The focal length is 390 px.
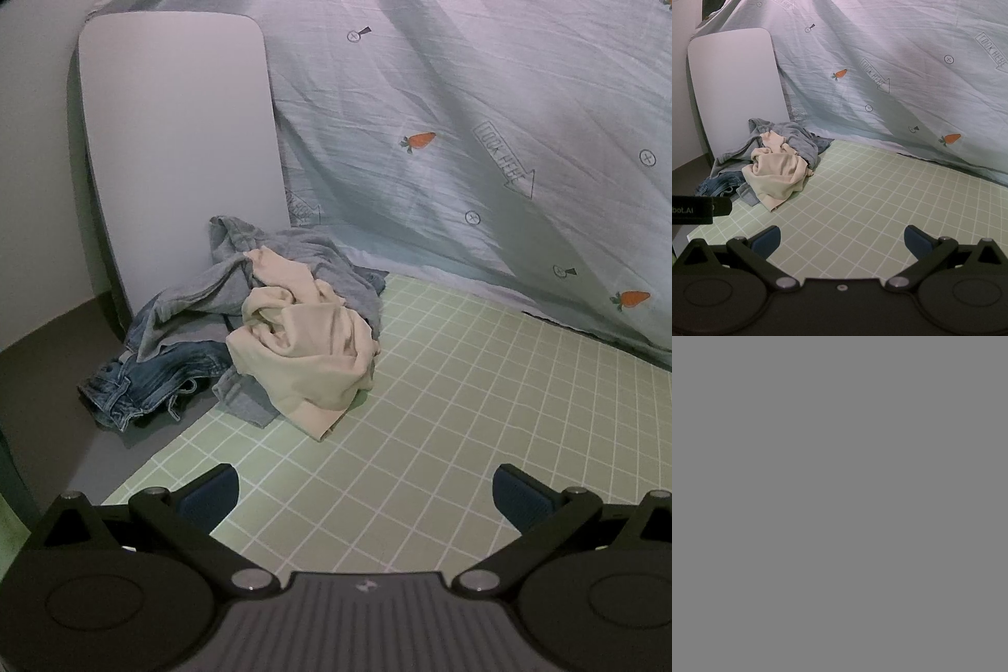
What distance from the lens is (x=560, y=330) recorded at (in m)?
0.613

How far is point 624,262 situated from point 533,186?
0.643 ft

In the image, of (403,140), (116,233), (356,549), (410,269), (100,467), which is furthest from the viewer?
(410,269)

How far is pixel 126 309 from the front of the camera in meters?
0.542

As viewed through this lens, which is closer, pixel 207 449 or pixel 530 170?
pixel 207 449

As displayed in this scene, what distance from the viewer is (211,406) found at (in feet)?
1.535

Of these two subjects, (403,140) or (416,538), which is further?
(403,140)

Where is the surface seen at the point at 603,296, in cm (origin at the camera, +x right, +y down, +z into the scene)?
(45.1, -7.9, 53.6)

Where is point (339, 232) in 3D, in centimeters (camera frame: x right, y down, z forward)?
(0.4, -23.6, 85.1)

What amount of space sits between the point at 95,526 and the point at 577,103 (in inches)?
27.95

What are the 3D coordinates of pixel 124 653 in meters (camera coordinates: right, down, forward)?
(-0.032, 0.043, 0.034)

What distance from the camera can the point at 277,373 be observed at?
1.375ft

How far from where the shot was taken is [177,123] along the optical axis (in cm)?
53.0

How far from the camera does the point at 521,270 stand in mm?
649

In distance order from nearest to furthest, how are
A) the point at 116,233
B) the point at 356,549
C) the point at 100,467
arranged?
the point at 356,549 < the point at 100,467 < the point at 116,233

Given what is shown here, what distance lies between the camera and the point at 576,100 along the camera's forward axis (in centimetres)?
43.7

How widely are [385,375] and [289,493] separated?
218 millimetres

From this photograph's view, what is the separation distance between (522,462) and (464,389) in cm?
13.8

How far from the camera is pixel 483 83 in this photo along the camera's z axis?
0.503m

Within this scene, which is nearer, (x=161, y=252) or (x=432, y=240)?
(x=161, y=252)

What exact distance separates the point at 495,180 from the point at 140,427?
66.1cm

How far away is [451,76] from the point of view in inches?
20.81

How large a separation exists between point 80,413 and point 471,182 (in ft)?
2.407
